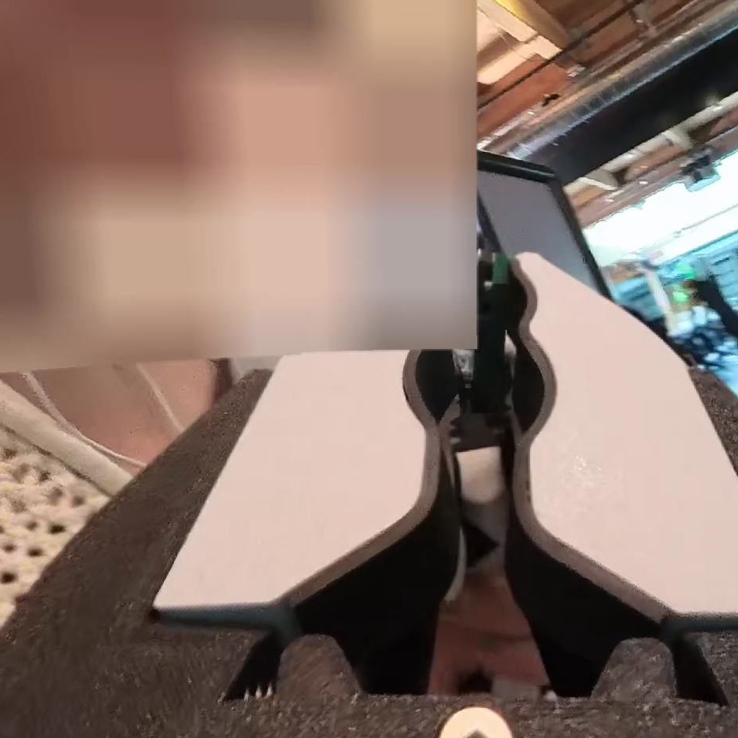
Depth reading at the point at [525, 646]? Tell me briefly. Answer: About 222 millimeters.
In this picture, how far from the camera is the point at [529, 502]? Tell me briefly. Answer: About 73 millimeters.
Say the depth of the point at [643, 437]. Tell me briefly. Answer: Close to 79 millimeters.
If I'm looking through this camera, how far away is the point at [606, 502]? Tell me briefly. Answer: Approximately 72 millimeters.
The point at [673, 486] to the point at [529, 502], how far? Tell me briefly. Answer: About 18 millimeters apart.
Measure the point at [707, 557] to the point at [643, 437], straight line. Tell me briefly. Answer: Estimated: 18 millimeters.
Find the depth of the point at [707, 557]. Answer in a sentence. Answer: That's 64 millimeters.
